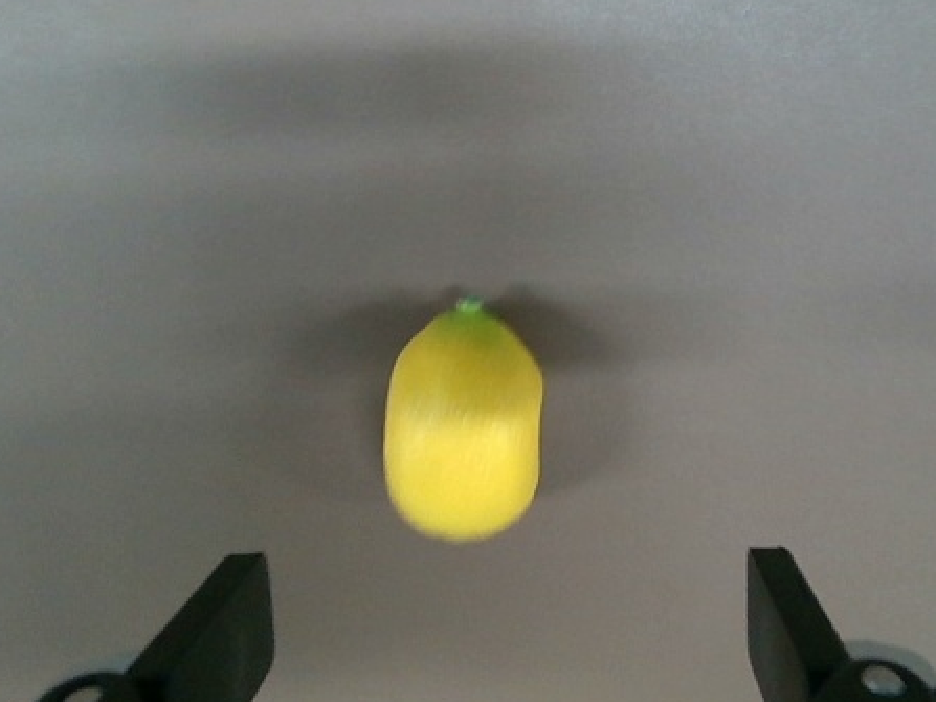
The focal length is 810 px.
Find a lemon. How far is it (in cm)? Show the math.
Position in the image: (463, 392)
Endpoints: (458, 541), (466, 298)
Size in the image = sqrt((466 - 458)**2 + (541 - 298)**2) = 243 px
Physical size ~ 9.0 cm
Depth = focal length * physical size / size in the image = 810 * 9.0 / 243 = 30.0 cm
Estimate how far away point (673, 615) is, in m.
0.362
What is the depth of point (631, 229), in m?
0.312
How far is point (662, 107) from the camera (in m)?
0.299
